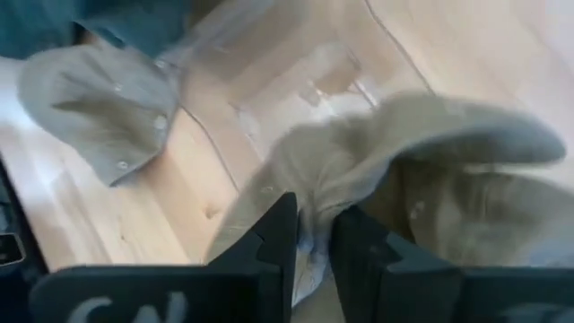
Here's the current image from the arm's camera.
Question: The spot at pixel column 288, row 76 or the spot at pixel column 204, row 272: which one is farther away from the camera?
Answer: the spot at pixel column 288, row 76

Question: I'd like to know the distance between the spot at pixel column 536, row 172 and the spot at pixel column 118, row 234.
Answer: approximately 45.7 cm

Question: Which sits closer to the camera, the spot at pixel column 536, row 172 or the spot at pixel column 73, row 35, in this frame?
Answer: the spot at pixel column 536, row 172

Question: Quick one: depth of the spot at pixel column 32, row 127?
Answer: approximately 41.6 cm

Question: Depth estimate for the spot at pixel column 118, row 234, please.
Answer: approximately 36.4 cm

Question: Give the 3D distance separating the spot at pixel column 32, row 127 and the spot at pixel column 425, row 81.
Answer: approximately 52.3 cm

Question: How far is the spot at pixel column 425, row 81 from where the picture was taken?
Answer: approximately 29.1 cm

